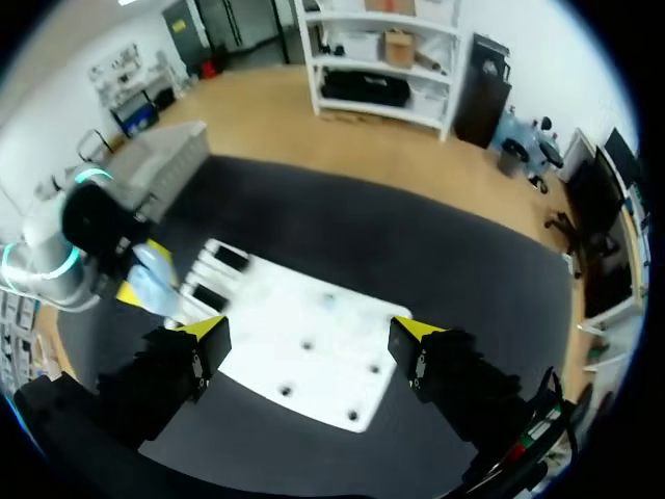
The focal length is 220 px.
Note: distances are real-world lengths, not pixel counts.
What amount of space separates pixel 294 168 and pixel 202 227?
0.618ft

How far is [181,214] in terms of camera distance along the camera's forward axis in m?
0.353

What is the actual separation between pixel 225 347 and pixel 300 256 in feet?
0.653

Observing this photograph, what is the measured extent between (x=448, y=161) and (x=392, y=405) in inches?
64.61

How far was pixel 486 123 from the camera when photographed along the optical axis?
120.8 cm

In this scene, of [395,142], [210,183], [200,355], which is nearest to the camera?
[200,355]

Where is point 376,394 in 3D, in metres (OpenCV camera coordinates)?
(0.065, 0.169, 0.196)

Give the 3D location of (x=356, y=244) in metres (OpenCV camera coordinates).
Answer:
(0.051, 0.002, 0.290)

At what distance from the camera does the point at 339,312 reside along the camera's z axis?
246 millimetres

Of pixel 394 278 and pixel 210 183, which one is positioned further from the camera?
pixel 210 183

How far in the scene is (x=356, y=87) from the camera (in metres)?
1.466

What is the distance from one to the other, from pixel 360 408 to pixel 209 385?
188 millimetres

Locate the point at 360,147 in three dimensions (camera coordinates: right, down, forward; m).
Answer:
(0.301, -0.695, 1.472)

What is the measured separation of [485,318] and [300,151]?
1.549 meters

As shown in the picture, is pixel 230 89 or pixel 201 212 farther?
pixel 230 89

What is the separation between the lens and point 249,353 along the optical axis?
229mm

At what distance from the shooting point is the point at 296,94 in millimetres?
2032

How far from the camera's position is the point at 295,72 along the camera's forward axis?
8.076 ft

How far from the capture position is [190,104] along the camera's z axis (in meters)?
2.498

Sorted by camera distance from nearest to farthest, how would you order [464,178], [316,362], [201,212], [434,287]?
[316,362] → [434,287] → [201,212] → [464,178]

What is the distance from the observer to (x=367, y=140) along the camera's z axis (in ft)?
4.928

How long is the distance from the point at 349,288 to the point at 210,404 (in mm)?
243

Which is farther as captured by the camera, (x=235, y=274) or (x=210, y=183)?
(x=210, y=183)
